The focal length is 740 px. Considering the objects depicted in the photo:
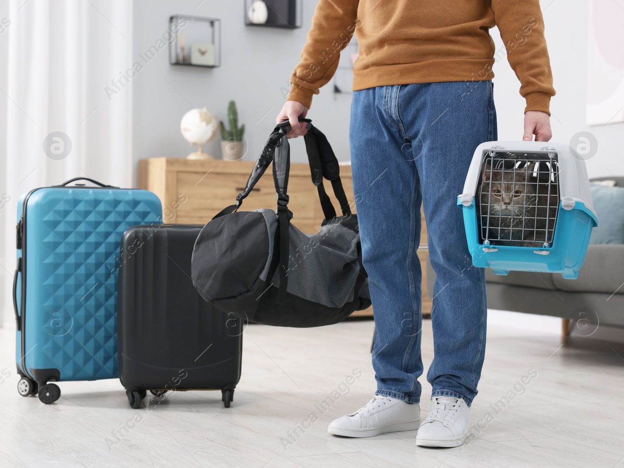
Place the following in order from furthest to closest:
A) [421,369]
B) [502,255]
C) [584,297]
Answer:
[584,297], [421,369], [502,255]

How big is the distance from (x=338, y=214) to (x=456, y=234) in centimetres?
248

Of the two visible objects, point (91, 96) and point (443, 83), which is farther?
point (91, 96)

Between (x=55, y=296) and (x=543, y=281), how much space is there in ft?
5.85

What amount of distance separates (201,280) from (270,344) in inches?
60.3

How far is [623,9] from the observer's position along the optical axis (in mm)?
3191

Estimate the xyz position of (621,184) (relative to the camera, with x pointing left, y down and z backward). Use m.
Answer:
(-1.30, -0.21, -3.08)

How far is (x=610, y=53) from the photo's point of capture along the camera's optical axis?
3269 millimetres

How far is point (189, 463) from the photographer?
4.39ft

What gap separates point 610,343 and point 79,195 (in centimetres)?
237

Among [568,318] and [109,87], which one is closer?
[568,318]

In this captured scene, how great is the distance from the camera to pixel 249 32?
13.5 feet

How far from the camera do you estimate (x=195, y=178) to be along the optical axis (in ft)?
11.5

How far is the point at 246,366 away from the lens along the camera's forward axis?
96.2 inches

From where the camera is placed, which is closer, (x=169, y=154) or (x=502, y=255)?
(x=502, y=255)

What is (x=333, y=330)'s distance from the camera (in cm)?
347

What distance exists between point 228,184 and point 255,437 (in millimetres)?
2150

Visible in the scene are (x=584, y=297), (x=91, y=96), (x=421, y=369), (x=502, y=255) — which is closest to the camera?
(x=502, y=255)

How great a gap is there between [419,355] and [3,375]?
134cm

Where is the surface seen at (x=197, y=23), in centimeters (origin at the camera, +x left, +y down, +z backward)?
(62, -113, -397)

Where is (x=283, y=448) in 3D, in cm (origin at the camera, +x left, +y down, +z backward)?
(6, 42, -145)

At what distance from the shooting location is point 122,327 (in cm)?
179

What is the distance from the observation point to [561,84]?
3528 millimetres
